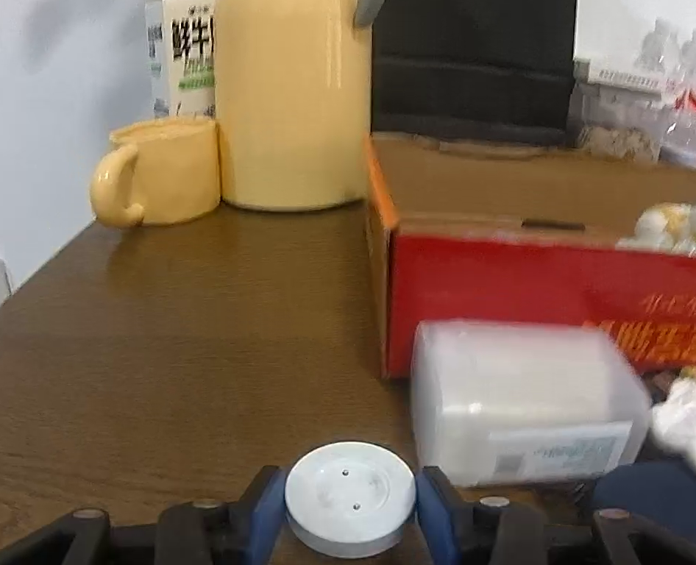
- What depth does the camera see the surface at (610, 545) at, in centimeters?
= 7.8
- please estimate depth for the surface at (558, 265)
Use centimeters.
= 21.9
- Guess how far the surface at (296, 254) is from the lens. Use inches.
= 15.3
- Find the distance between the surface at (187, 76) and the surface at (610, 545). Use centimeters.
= 52.9
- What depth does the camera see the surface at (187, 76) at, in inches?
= 19.7
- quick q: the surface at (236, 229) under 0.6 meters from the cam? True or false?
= True
